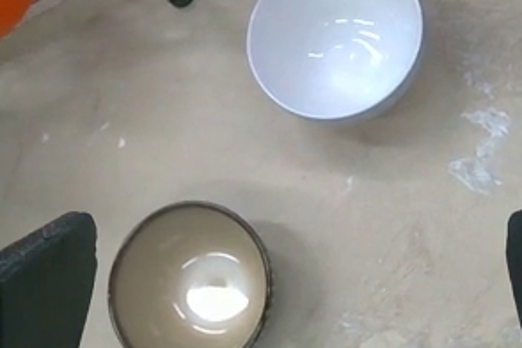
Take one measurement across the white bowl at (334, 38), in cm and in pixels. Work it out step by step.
True size ~ 11.4 cm
Edge pixels: (247, 35), (421, 35)
Size in pixels = 421 - 247 = 174 px
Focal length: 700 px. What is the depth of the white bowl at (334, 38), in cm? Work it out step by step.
Distance from the camera = focal length * true size / size in pixels = 700 * 11.4 / 174 = 45.9 cm
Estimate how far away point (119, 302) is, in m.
0.456
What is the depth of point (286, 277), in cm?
48.9
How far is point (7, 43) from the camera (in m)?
0.576
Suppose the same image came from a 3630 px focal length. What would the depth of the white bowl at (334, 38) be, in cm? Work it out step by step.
Distance from the camera = focal length * true size / size in pixels = 3630 * 11.4 / 174 = 237.8 cm
